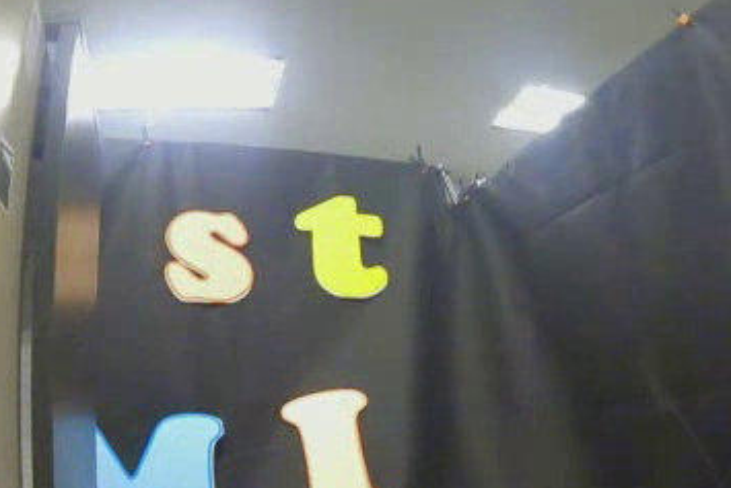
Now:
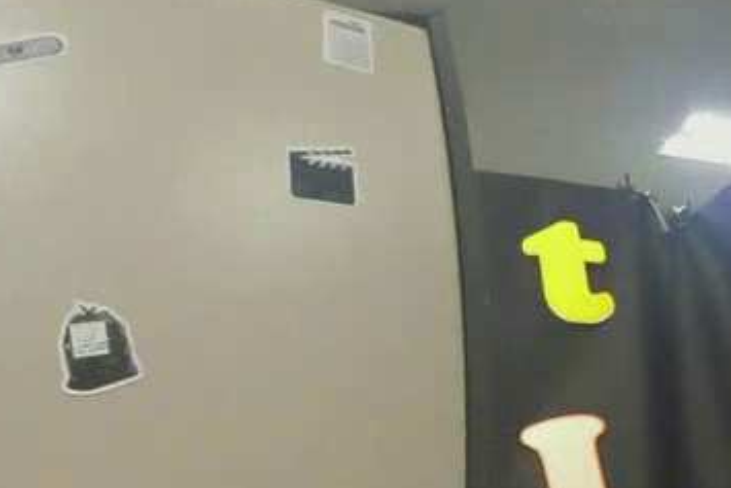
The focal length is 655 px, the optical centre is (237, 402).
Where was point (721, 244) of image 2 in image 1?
[502, 216]
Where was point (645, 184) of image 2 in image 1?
[440, 157]
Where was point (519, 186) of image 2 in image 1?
[303, 161]
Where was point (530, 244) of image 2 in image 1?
[304, 218]
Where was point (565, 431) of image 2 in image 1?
[326, 406]
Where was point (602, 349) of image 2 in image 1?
[371, 323]
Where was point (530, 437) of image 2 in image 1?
[290, 412]
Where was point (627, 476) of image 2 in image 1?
[388, 451]
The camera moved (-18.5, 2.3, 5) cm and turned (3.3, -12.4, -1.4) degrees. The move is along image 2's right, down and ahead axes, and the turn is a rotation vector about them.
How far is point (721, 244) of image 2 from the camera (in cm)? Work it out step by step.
Same point in image 1: (502, 216)
Lens distortion: too large to triangulate
Depth by eye ≈ 102.0 cm
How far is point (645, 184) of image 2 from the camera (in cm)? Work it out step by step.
Same point in image 1: (440, 157)
Lens distortion: too large to triangulate
Depth by eye ≈ 137.4 cm
